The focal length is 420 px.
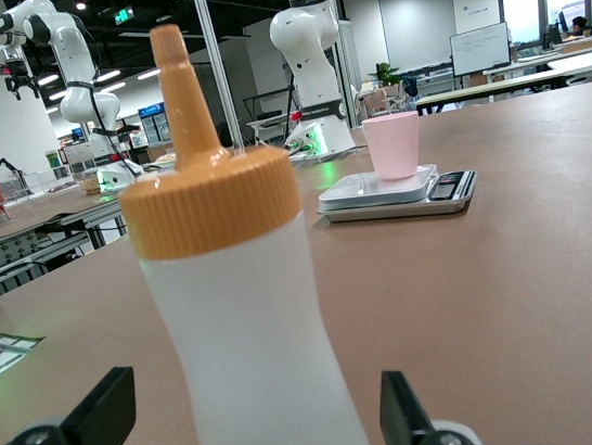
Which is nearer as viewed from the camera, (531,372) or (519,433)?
(519,433)

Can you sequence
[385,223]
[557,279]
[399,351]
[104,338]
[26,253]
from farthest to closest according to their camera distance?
[26,253]
[385,223]
[104,338]
[557,279]
[399,351]

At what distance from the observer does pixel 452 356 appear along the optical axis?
0.261 meters

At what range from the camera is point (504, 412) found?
0.210 m

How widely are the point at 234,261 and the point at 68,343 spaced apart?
1.256 ft

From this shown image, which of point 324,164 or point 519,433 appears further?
point 324,164

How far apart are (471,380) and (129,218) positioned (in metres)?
0.212

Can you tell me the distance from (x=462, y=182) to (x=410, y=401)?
480 millimetres

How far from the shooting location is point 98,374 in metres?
0.337

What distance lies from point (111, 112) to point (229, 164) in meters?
1.798

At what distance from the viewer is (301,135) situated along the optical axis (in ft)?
3.864

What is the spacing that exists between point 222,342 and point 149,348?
280 millimetres

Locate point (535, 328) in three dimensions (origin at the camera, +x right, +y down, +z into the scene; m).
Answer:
(0.152, 0.067, 0.268)

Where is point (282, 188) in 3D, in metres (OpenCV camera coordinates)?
(-0.004, -0.009, 0.114)

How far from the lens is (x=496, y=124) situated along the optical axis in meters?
1.079

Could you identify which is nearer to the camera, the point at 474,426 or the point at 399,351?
the point at 474,426

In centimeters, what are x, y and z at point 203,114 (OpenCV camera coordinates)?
(-2.7, -3.1, 12.1)

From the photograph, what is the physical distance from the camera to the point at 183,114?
0.119 m

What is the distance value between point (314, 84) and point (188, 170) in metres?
1.088

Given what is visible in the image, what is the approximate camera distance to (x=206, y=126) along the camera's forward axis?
0.398ft

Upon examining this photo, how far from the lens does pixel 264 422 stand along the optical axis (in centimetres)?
12.0

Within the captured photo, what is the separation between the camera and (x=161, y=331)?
387mm

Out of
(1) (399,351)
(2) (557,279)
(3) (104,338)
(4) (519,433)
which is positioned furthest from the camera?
(3) (104,338)
